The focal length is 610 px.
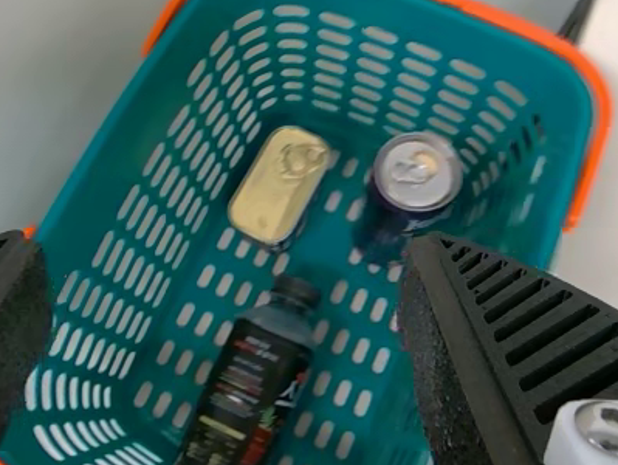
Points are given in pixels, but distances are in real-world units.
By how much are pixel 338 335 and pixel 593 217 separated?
0.219 metres

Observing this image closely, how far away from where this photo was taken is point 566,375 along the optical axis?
83mm

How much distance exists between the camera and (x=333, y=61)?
48.7 centimetres

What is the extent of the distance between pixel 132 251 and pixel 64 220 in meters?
0.095

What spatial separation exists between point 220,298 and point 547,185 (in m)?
0.283

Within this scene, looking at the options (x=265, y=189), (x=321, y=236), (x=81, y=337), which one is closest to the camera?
(x=81, y=337)

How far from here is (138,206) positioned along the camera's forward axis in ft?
1.349

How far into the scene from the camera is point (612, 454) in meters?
0.067

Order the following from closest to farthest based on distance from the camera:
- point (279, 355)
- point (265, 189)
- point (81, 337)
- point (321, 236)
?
point (81, 337) < point (279, 355) < point (265, 189) < point (321, 236)

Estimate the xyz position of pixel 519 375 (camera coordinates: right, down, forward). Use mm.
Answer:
(28, 19, 84)

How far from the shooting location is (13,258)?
105 millimetres

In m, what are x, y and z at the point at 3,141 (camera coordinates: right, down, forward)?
(-0.222, -0.066, 0.421)

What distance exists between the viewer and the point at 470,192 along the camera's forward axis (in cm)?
50.8

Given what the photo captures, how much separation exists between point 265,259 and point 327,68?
0.564 feet

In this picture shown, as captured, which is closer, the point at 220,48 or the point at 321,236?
the point at 220,48

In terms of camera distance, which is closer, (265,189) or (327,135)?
(265,189)

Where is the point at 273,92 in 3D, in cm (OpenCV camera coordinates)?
(-3.2, -12.5, 53.1)

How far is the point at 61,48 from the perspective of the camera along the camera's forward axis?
0.441 metres

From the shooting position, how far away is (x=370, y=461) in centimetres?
44.8

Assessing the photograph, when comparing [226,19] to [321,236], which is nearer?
[226,19]

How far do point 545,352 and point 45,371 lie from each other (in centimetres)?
35.7

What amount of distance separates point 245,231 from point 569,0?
35.7 centimetres

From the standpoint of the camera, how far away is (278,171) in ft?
1.645
